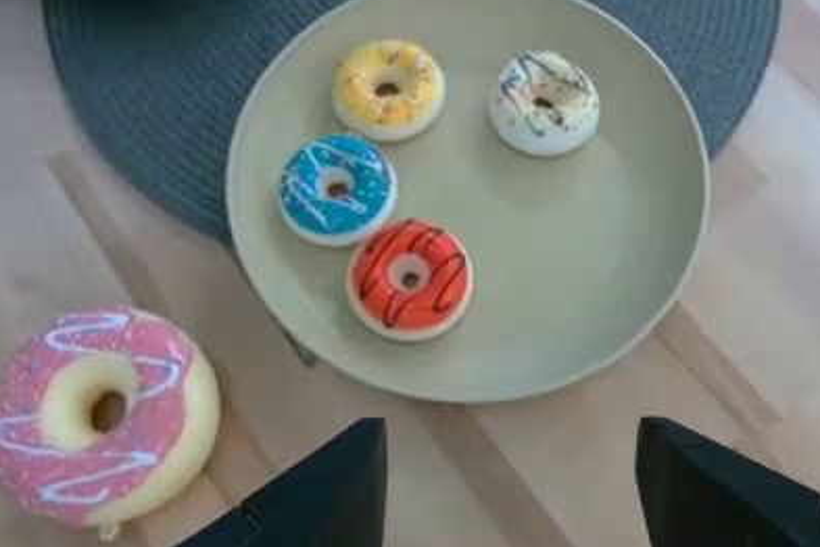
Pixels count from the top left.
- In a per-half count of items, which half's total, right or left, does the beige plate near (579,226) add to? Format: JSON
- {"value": "right"}
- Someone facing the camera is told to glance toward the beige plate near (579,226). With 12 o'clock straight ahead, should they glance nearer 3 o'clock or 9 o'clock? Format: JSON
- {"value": "9 o'clock"}
